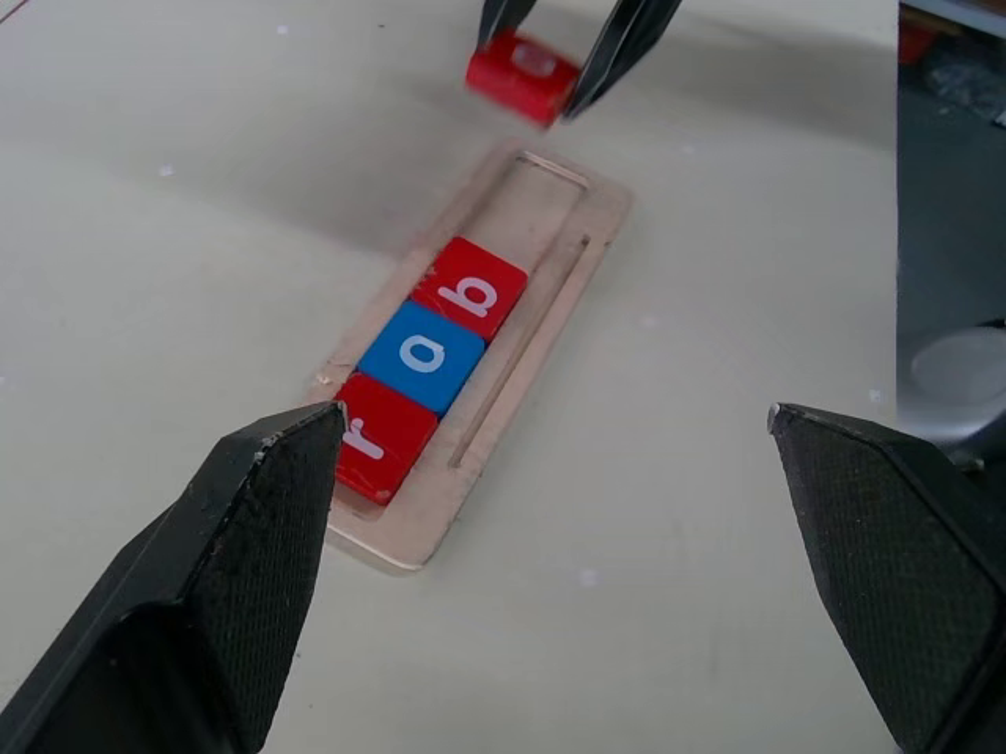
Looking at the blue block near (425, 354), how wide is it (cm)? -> 3.1 cm
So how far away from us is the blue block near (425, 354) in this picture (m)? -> 0.200 m
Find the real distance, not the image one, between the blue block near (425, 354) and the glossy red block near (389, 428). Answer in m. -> 0.027 m
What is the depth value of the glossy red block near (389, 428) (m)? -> 0.188 m
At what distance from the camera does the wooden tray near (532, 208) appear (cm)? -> 23.9 cm
